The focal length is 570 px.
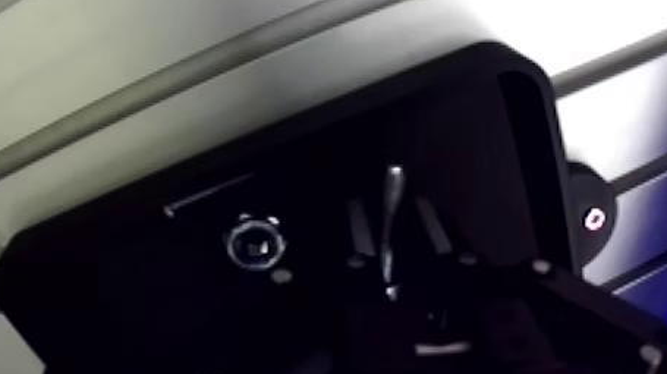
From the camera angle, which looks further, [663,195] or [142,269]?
[663,195]

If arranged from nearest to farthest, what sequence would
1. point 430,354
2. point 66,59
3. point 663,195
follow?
point 430,354
point 66,59
point 663,195

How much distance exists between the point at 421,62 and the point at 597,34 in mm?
64

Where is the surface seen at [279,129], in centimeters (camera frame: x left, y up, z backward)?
(1.6, 1.7, -16.8)

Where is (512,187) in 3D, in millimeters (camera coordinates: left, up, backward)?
(-60, 0, -182)

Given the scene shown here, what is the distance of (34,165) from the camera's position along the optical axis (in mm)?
172

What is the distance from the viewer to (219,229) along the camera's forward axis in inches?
6.90

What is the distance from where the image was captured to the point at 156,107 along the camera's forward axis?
6.62 inches

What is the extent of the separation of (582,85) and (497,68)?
45 millimetres

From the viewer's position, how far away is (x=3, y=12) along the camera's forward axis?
14.7 cm

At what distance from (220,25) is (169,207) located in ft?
0.190

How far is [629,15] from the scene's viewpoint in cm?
16.8

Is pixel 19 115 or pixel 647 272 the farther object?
pixel 647 272

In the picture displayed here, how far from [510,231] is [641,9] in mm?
91

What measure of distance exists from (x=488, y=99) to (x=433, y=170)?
0.093 feet

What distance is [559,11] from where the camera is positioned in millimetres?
166

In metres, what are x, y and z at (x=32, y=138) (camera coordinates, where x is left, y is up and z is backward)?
(0.103, 0.016, -0.173)

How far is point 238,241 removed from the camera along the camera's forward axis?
176mm

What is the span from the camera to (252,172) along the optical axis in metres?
0.168

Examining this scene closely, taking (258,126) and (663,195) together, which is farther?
(663,195)

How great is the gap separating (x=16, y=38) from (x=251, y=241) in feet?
0.327

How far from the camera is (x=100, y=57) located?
0.519 feet

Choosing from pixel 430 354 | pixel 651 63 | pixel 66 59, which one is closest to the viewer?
pixel 430 354
